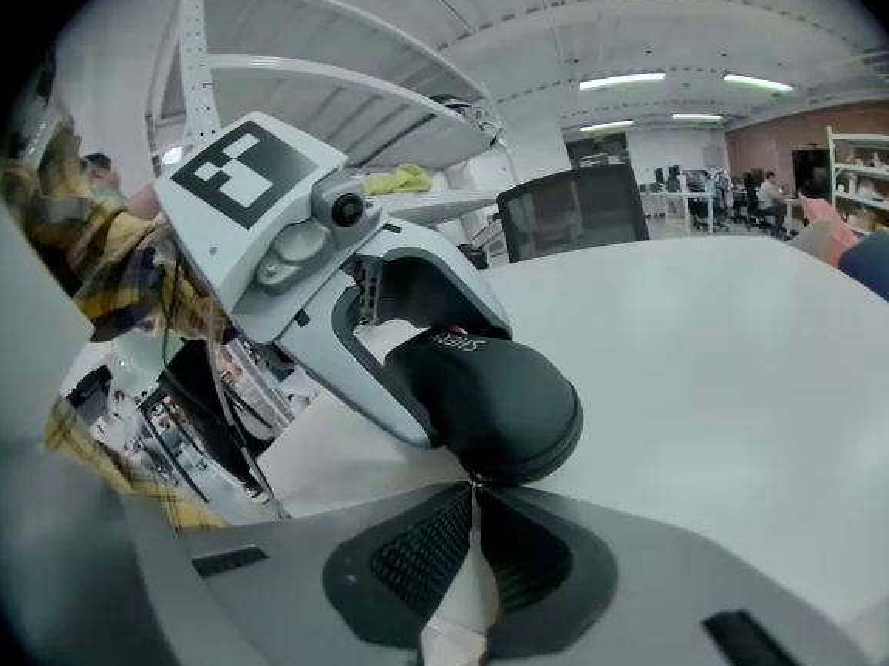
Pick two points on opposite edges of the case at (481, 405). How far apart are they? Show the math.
Actual size ≈ 6.9 cm
Edges: (440, 436), (545, 357)
Size in pixels = √((545 − 440)² + (436 − 357)²) = 131 px
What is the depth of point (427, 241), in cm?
13.9
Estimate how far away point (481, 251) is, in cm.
113.9
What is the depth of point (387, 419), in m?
0.115
